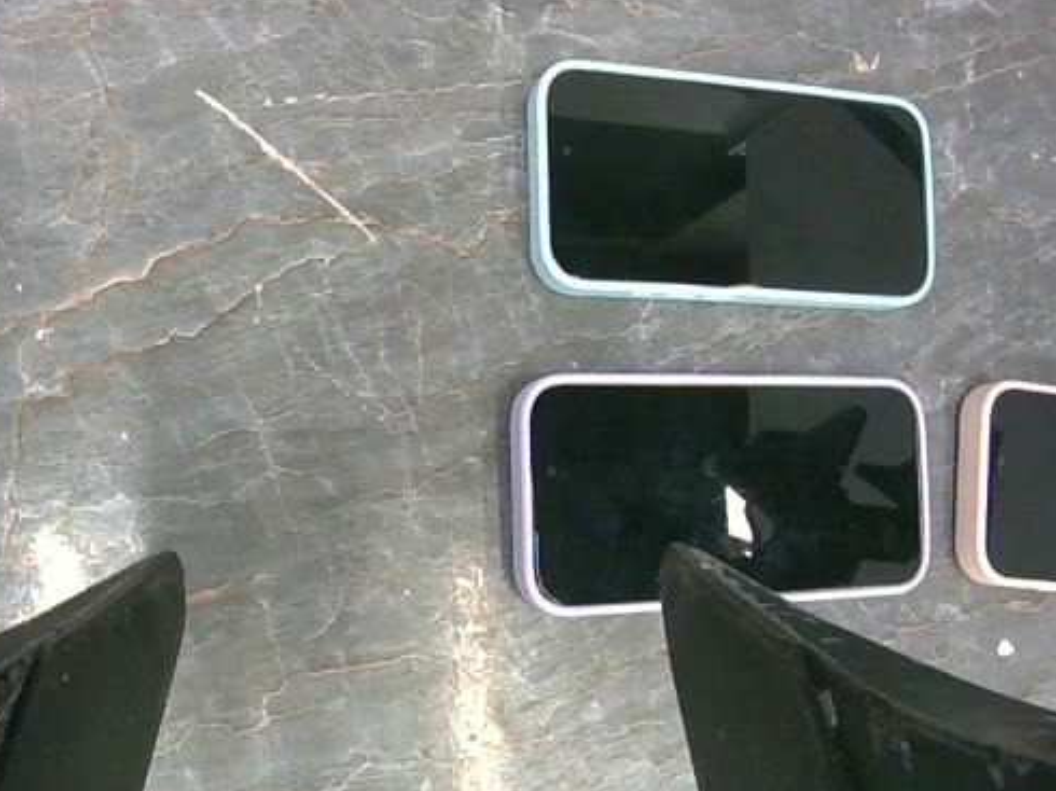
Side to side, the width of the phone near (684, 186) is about 7.7 centimetres.
